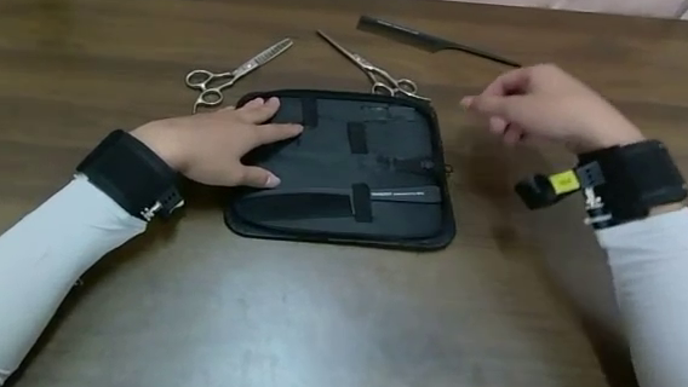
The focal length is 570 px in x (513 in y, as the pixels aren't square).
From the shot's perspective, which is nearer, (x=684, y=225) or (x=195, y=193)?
(x=684, y=225)

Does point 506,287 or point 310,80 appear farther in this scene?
point 310,80

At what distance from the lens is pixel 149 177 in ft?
1.423

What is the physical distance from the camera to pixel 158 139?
44.6cm

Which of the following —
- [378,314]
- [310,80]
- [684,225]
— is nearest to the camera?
[684,225]

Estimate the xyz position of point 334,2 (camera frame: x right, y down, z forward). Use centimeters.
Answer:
(-1.1, -27.9, 74.3)

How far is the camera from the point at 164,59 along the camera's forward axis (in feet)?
2.058

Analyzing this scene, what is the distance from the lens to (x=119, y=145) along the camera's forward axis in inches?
17.14

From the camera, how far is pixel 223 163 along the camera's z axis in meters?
0.480

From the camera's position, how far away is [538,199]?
0.514 metres

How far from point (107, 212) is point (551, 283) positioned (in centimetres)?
39.0

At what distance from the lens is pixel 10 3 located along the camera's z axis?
642 mm

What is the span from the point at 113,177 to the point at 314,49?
34.2cm

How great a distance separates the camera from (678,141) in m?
0.687

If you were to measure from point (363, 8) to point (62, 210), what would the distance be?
0.500 m

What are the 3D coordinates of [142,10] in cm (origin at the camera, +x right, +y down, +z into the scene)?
(-25.4, -25.8, 68.1)

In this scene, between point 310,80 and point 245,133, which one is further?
point 310,80

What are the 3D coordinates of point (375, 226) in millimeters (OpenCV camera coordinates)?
(28, 33, 552)

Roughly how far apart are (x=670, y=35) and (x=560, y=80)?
0.402 m

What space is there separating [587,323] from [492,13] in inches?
17.59

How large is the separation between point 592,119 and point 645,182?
6.3cm

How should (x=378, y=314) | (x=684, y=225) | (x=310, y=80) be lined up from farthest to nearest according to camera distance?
(x=310, y=80) > (x=378, y=314) > (x=684, y=225)

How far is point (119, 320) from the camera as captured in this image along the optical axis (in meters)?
0.468
